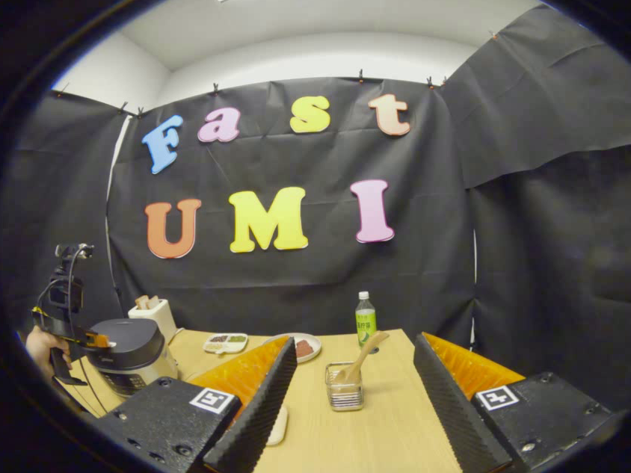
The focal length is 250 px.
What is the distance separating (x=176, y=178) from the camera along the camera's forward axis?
994 mm

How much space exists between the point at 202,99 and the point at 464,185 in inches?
56.45

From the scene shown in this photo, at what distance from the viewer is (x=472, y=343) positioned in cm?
85.8

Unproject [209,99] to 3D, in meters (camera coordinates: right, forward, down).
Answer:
(-0.607, 1.002, -0.837)

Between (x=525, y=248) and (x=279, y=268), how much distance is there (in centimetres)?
96.3

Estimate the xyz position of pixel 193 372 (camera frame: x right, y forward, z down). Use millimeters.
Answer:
(-373, 516, 429)

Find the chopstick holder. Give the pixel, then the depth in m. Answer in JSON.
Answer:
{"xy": [344, 395], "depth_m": 0.374}

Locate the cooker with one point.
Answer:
(129, 352)

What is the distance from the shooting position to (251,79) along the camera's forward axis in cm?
102.5

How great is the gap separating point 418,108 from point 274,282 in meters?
1.17

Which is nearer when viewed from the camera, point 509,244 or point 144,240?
point 509,244

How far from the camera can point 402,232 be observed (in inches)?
37.55

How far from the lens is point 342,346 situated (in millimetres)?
705

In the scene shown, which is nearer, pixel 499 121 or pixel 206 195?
pixel 499 121

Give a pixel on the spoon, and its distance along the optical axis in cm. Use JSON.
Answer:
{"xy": [362, 360], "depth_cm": 41.1}

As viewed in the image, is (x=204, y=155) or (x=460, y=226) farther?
(x=204, y=155)

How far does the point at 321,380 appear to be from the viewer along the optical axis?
0.50 m

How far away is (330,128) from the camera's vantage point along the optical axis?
39.95 inches

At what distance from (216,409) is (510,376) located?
125mm

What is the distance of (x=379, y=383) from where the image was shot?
455 mm
